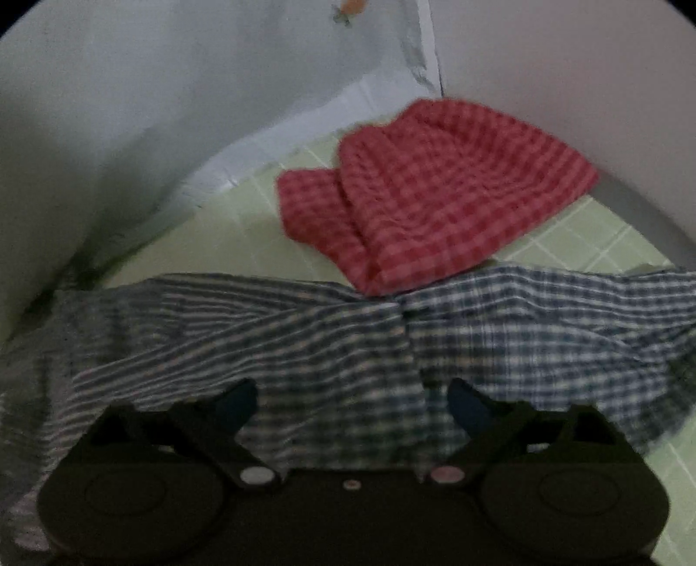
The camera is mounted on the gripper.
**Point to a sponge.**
No sponge visible

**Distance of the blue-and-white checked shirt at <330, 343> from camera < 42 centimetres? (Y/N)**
Y

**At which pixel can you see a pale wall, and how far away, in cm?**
<565, 78>, 22.1 centimetres

